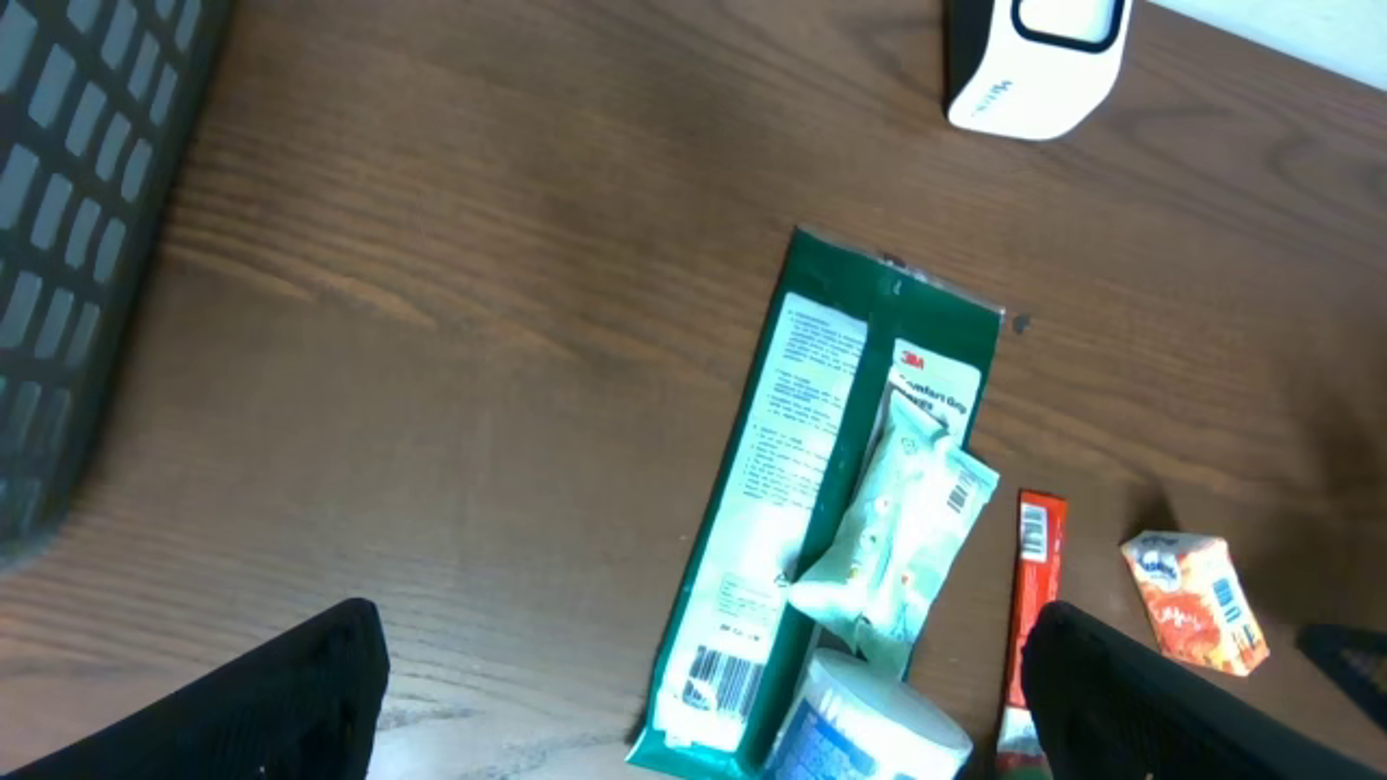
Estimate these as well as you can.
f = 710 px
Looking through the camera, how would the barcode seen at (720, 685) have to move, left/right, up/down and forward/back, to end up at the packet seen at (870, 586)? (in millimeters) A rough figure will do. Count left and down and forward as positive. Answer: -75, -53, -6
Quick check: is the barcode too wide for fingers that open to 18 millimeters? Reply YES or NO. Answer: YES
